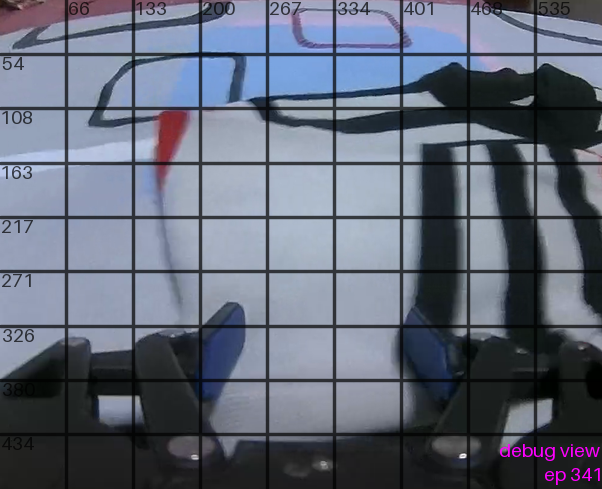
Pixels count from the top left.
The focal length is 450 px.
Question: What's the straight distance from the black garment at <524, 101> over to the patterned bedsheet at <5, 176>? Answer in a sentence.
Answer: The distance separating the black garment at <524, 101> and the patterned bedsheet at <5, 176> is roughly 376 mm.

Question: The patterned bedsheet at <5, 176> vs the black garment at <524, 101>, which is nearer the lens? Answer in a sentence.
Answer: Between the black garment at <524, 101> and the patterned bedsheet at <5, 176>, the nearer to the camera turns out to be the patterned bedsheet.

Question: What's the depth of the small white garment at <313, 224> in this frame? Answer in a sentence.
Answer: Seen from the camera, the small white garment at <313, 224> lies at a depth of 204 mm.

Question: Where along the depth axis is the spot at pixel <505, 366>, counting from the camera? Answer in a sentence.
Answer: The distance from the camera to the spot at pixel <505, 366> is 86 mm.

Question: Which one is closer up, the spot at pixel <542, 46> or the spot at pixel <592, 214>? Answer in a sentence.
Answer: In the comparison between the spot at pixel <542, 46> and the spot at pixel <592, 214>, the closer to the camera is the spot at pixel <592, 214>.

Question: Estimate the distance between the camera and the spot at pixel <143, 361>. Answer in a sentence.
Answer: The scene depth at the spot at pixel <143, 361> is 91 mm.

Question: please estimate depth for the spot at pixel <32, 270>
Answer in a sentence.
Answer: The range from the camera to the spot at pixel <32, 270> is 188 mm.

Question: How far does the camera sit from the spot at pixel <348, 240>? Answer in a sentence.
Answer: The spot at pixel <348, 240> lies at roughly 197 mm from the camera.

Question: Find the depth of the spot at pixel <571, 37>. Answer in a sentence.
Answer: Along the camera's viewing axis, the spot at pixel <571, 37> is 451 mm out.

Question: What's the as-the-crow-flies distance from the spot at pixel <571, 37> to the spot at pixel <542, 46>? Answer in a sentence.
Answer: The vector from the spot at pixel <571, 37> to the spot at pixel <542, 46> has a length of 94 mm.

